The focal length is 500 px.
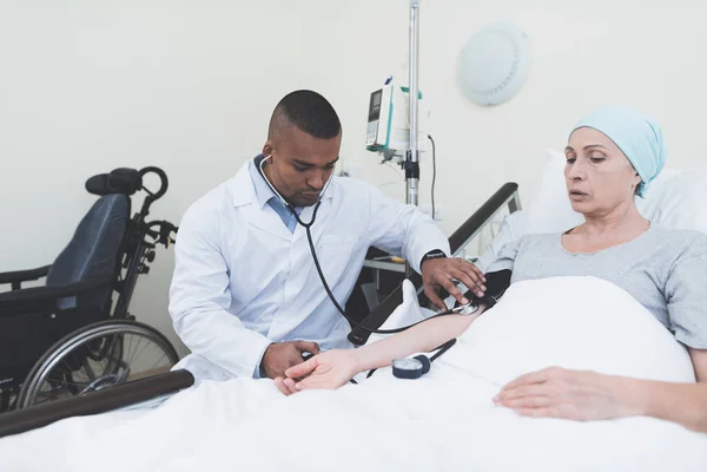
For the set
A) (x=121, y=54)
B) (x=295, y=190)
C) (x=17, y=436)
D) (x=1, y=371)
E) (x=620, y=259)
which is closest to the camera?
(x=17, y=436)

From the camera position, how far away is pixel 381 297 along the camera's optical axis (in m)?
2.16

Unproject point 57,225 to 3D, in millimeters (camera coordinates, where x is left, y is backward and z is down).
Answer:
(1423, -2398, -48)

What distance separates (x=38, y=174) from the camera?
7.63ft

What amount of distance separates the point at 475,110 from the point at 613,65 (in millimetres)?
625

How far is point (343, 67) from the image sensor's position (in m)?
3.15

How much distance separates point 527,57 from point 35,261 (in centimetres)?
242

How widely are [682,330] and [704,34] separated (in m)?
1.36

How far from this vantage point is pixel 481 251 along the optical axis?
2363mm

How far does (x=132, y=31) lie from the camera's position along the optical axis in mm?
2559

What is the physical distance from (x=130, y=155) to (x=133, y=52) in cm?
53

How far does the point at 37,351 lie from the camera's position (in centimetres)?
174

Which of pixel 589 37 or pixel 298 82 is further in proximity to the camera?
pixel 298 82

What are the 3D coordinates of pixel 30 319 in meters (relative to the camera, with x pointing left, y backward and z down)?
(1.11, -1.72, 0.29)

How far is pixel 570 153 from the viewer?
113 cm

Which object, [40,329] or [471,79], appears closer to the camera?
[40,329]

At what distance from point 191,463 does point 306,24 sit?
3.19 metres

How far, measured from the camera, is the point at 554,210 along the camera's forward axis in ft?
4.91

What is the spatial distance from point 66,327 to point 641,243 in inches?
72.4

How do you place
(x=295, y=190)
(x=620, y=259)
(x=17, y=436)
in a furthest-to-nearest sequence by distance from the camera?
(x=295, y=190) → (x=620, y=259) → (x=17, y=436)

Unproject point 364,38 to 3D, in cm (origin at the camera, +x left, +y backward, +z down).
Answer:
(-7, -299, -118)

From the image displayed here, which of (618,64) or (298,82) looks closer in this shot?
(618,64)

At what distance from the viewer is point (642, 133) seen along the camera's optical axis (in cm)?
107
